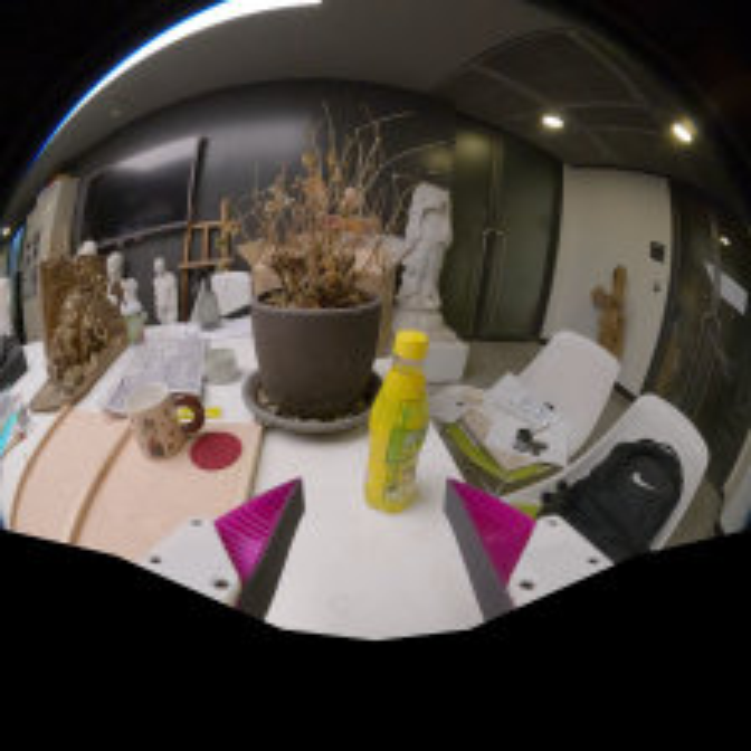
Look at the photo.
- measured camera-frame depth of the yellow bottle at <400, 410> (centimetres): 28
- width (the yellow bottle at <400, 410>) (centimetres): 6
